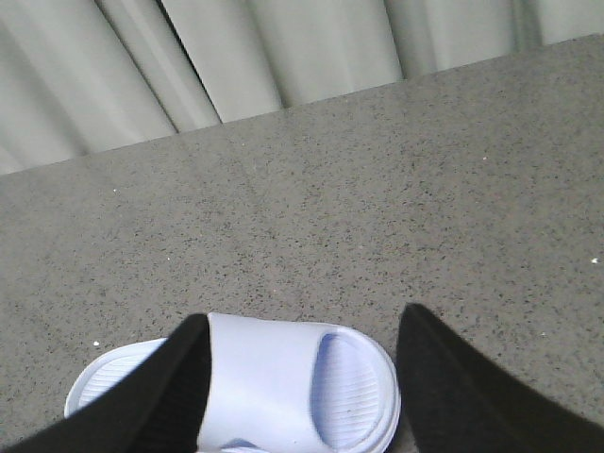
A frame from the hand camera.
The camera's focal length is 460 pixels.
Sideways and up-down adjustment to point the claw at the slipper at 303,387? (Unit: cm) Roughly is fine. left 0, down 12
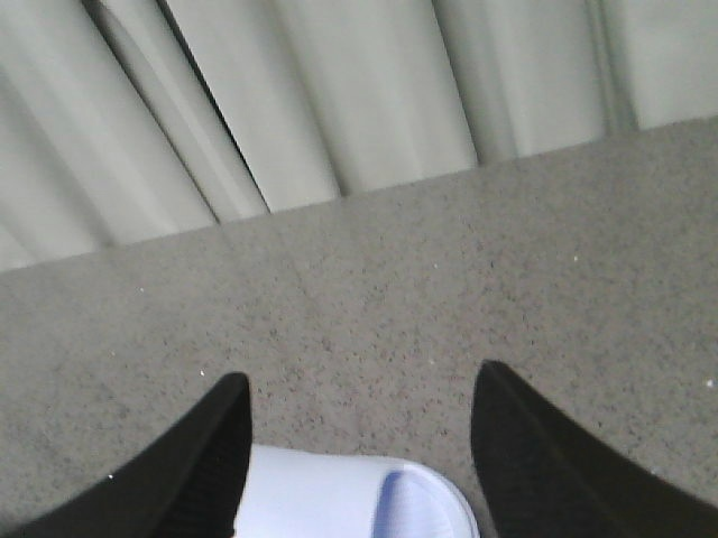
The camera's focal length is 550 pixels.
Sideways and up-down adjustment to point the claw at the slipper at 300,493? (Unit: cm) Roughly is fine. left 3, down 15
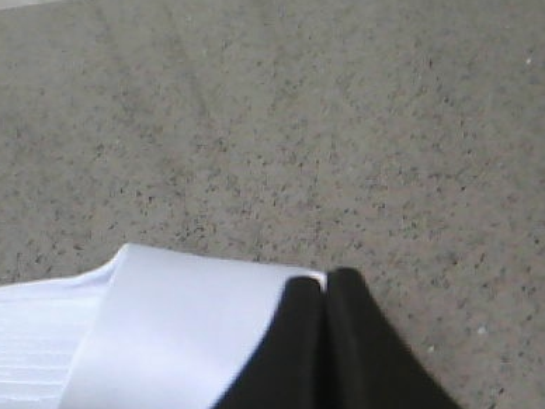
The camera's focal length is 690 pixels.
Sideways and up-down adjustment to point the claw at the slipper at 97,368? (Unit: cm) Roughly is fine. left 9, down 12
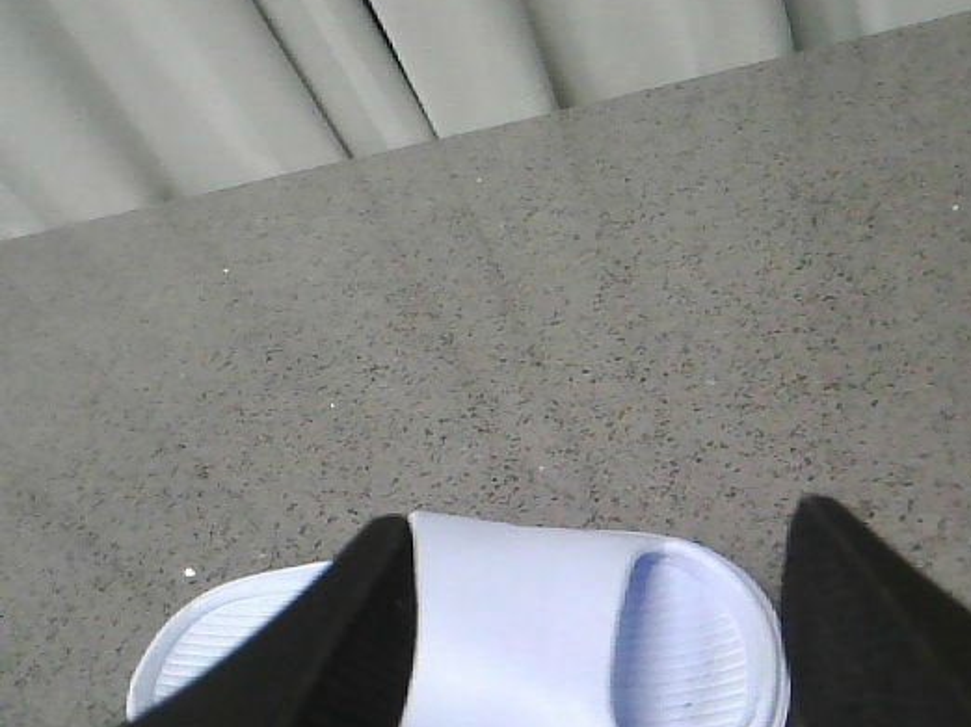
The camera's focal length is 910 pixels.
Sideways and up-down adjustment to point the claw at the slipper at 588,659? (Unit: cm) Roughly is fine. left 0, down 12
